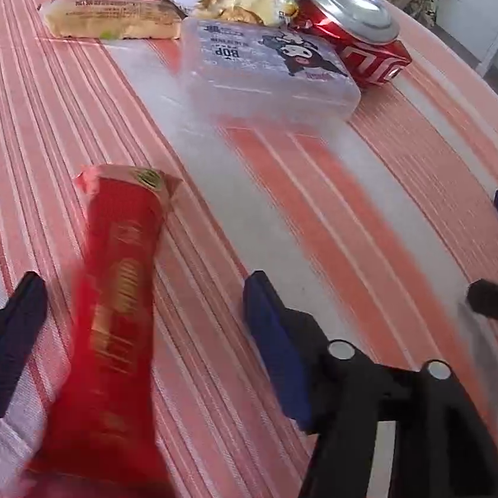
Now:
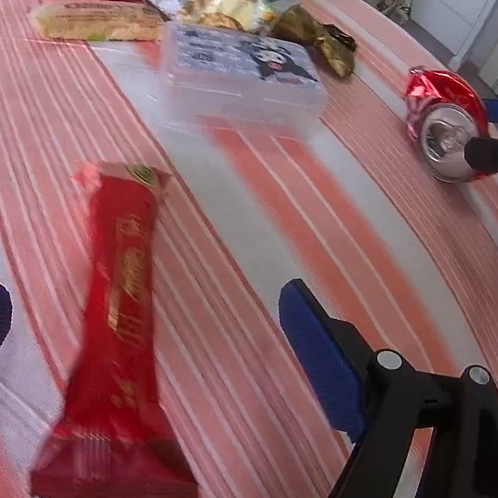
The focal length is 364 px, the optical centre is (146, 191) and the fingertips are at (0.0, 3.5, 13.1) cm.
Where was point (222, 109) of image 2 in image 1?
[243, 109]
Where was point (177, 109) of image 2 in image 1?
[193, 110]
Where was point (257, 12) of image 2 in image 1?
[278, 5]
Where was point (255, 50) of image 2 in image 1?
[280, 45]
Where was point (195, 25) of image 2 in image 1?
[214, 20]
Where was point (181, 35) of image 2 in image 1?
[201, 30]
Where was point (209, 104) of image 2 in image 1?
[230, 103]
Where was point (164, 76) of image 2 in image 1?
[182, 74]
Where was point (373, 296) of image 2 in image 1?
[397, 311]
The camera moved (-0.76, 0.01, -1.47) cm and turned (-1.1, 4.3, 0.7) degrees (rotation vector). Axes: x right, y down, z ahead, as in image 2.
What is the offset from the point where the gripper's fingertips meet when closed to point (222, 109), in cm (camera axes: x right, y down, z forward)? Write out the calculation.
Match in image 1: (243, 109)
Lens distortion: too large to triangulate
Estimated depth: about 18.0 cm
Right of the camera: about 3.8 cm
Down from the camera: about -4.2 cm
From the fingertips = (right, down, depth) - fingertips = (3.8, -4.2, 18.0) - (0.0, 3.5, 13.1) = (3.8, -7.7, 4.9) cm
Between the fingers? no
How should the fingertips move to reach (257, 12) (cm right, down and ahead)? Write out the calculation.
Match in image 1: (278, 5)
Lens distortion: too large to triangulate
Estimated depth: about 18.0 cm
Right of the camera: about 6.2 cm
Down from the camera: about -10.1 cm
From the fingertips = (right, down, depth) - fingertips = (6.2, -10.1, 18.0) - (0.0, 3.5, 13.1) = (6.2, -13.6, 4.9) cm
Between the fingers? no
